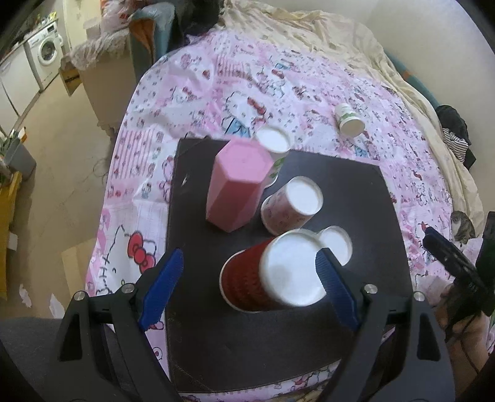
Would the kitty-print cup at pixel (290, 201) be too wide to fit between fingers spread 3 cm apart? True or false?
true
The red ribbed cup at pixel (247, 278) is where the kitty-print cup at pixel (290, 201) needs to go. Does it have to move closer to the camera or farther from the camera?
closer
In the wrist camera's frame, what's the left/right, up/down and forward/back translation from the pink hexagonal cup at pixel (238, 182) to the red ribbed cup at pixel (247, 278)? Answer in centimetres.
right 0.8 cm / down 7.9 cm / back 1.7 cm
